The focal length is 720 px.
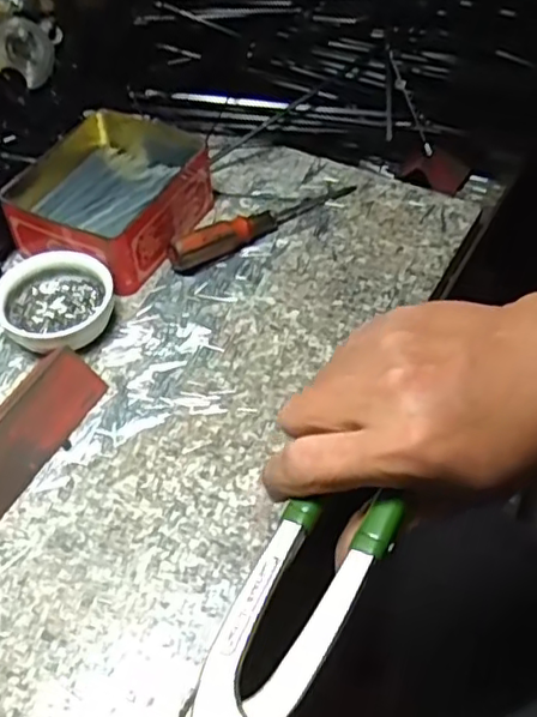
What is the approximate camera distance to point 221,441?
40.7 cm

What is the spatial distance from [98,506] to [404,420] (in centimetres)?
20.2

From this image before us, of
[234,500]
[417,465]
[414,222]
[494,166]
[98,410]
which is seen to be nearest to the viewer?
[417,465]

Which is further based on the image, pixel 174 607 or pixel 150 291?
pixel 150 291

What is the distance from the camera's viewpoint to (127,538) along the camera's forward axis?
0.37m

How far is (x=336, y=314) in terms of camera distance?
18.59 inches

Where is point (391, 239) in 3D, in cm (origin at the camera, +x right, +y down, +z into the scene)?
(8.6, -8.2, 52.0)

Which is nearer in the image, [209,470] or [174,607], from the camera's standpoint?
[174,607]

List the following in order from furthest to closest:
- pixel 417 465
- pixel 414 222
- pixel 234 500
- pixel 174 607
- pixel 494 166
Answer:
pixel 494 166
pixel 414 222
pixel 234 500
pixel 174 607
pixel 417 465

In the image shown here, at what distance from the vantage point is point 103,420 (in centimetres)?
41.8

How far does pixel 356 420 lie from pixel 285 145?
390mm

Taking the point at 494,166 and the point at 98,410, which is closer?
the point at 98,410

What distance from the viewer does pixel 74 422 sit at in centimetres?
41.6

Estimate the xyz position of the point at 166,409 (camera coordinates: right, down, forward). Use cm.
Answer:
(-6.1, 3.1, 42.3)

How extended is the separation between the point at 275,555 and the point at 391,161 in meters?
0.44

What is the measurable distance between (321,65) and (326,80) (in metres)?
0.01

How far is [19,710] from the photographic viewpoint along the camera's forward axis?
31.0cm

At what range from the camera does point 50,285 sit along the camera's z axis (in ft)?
1.58

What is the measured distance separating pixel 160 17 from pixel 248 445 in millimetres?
379

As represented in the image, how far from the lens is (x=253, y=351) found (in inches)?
17.79

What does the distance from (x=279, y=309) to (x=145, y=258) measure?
0.10m

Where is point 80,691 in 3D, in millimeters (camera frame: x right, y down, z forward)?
(-86, 152, 315)

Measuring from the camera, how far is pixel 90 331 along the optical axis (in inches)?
17.49
